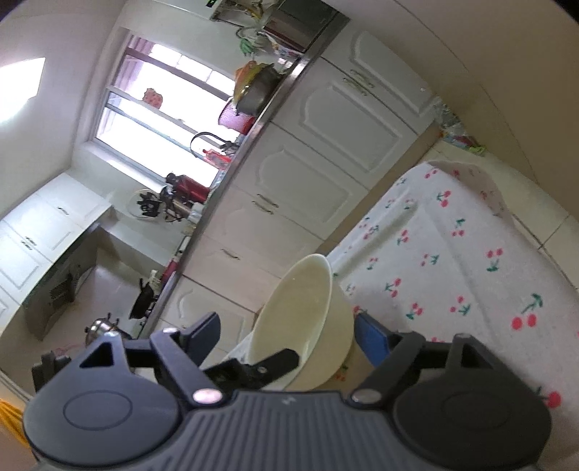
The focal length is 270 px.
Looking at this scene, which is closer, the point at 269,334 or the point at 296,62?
the point at 269,334

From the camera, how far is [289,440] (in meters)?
0.044

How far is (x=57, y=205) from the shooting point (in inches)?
54.97

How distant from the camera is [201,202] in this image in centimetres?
170.5

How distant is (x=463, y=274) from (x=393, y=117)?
3.729 ft

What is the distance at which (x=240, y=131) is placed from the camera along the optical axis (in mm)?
1466

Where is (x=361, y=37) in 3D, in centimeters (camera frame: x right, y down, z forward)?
(30.3, -88.7, 82.0)

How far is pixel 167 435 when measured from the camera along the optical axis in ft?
0.134

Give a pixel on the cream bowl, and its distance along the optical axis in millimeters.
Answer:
[308, 312], 216 millimeters

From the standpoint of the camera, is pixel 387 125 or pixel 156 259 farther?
pixel 156 259

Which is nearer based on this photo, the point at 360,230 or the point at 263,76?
the point at 360,230

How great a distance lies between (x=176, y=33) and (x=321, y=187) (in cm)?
131.1

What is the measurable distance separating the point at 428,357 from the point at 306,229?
130.6 centimetres

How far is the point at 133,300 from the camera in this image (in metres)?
1.779

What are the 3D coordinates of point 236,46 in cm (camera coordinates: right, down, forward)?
(-29.1, -117.1, 118.9)

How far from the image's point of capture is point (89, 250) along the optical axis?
5.068 ft

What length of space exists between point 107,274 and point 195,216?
0.905 meters

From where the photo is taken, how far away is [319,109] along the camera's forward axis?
1.030 metres
